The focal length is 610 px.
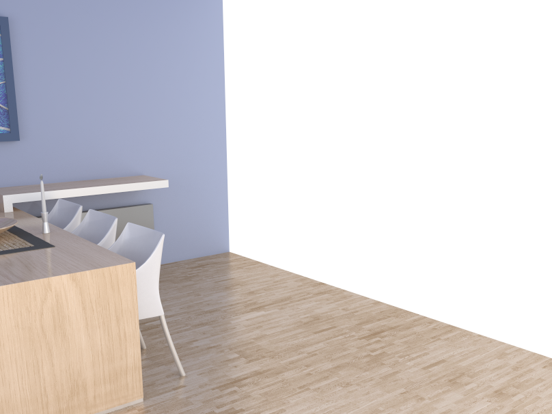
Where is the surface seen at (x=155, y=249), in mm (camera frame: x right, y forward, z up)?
(-620, 3103, -220)

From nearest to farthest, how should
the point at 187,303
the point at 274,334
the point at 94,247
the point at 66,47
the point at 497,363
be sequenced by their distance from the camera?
the point at 94,247 < the point at 497,363 < the point at 274,334 < the point at 187,303 < the point at 66,47

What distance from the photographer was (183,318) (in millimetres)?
4154

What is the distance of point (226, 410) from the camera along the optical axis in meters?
2.89

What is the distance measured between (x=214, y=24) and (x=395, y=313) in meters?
3.14

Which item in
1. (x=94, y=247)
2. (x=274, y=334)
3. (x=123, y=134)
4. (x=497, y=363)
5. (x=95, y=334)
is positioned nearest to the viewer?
(x=95, y=334)

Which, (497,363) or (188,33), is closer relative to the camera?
(497,363)

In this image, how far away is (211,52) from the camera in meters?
5.65

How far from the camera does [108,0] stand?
16.4 ft

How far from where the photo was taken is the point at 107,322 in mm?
2815

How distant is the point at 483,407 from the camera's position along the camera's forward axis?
2.89m

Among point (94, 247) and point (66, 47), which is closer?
point (94, 247)

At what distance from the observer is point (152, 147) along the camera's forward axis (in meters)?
5.39

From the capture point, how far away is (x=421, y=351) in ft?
11.7

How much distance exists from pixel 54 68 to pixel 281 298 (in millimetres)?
2538

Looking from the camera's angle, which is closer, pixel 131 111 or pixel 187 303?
pixel 187 303

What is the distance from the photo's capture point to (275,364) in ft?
11.2

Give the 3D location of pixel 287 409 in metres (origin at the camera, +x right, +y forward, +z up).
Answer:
(0.05, 2.89, -0.98)

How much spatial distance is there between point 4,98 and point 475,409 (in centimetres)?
385

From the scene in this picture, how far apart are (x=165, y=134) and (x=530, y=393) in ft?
12.1

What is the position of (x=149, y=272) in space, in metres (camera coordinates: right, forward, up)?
(-0.65, 3.10, -0.34)

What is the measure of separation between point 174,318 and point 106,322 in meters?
1.37

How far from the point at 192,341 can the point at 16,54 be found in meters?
2.61
